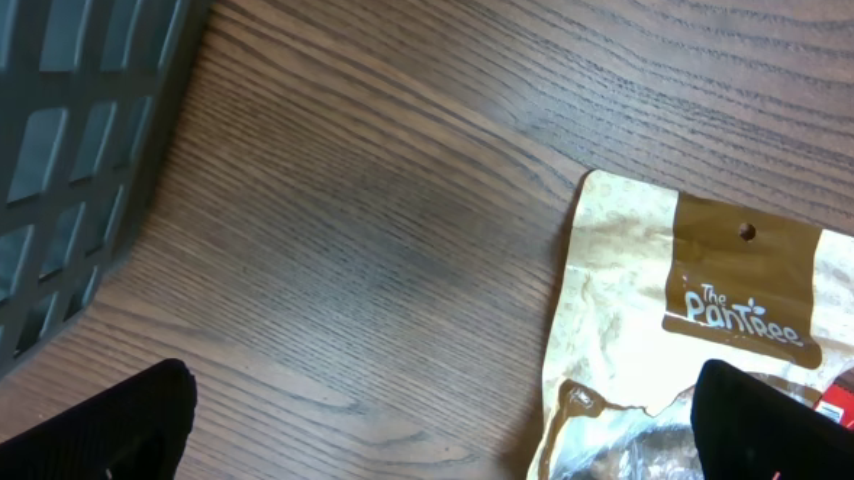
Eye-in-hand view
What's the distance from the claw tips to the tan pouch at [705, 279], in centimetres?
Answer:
Around 16.2 centimetres.
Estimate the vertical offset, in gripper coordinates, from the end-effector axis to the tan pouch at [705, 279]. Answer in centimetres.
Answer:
4.1 centimetres down.
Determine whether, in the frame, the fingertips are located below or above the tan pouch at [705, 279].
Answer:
Below.
